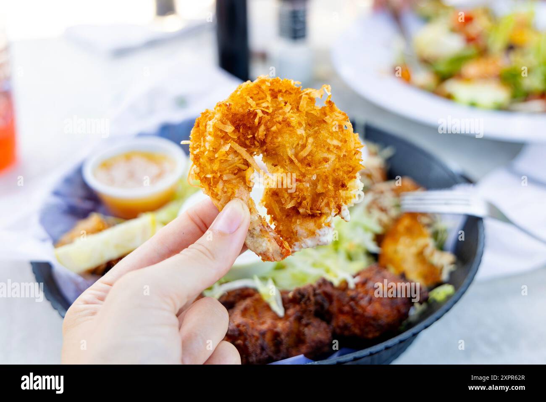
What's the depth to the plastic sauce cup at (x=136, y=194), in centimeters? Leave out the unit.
49.4
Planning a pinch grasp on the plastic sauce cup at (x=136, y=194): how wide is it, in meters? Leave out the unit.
0.064
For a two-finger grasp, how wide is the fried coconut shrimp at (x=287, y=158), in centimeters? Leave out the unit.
7.3
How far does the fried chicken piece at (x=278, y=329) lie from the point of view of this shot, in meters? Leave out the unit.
0.401
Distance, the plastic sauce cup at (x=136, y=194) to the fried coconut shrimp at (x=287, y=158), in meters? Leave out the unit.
0.167
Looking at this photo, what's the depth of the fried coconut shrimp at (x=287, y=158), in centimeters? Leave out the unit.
35.8
